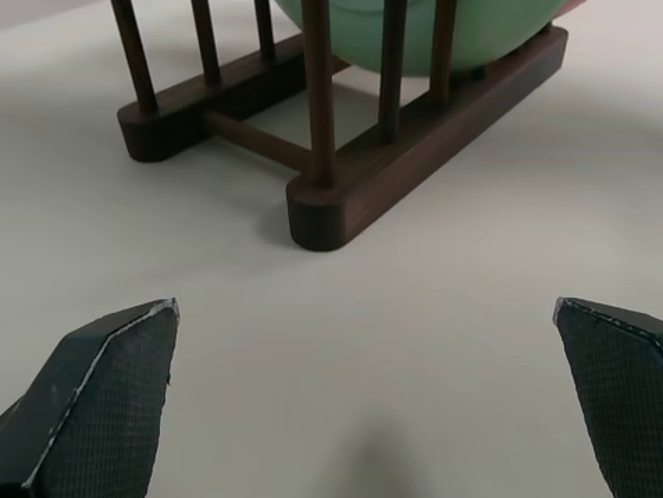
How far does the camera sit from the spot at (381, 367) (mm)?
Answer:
From where the picture was taken, the spot at (381, 367) is about 152 millimetres away.
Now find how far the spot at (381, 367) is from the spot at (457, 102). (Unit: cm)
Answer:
Taking depth into account, the spot at (457, 102) and the spot at (381, 367) are 14.2 centimetres apart.
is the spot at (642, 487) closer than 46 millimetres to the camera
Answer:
nope
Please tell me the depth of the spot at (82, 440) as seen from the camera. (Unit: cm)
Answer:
In this image, the depth of the spot at (82, 440) is roughly 6.2 centimetres.
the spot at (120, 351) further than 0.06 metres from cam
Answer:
yep
